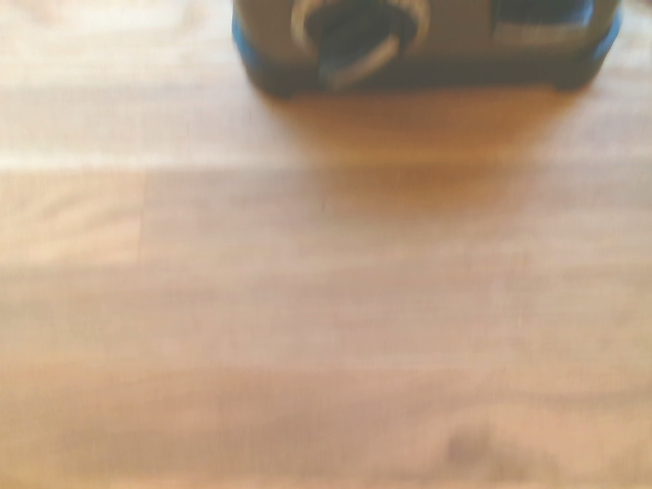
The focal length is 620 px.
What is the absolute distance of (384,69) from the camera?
0.999 ft

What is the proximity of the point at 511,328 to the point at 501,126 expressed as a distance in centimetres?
10.2

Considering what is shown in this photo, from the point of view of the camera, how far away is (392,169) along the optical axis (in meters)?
0.31

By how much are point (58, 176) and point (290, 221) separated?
0.407 ft

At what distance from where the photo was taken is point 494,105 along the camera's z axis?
315mm

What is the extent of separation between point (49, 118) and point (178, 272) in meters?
0.12

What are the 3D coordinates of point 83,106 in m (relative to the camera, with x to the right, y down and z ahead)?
(-0.131, -0.071, 0.333)

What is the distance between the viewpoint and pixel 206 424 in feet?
0.92

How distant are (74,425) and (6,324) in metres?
0.06

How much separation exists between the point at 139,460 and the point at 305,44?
204 mm

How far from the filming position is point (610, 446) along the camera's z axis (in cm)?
26.4

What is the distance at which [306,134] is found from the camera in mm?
318

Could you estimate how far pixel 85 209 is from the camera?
31.4 cm

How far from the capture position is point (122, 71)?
33.7 centimetres

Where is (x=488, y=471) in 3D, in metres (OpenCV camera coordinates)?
(0.068, 0.099, 0.264)

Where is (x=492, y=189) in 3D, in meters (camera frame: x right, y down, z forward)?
(0.080, -0.024, 0.301)

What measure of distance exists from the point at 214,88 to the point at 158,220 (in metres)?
0.08

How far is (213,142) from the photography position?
1.052ft
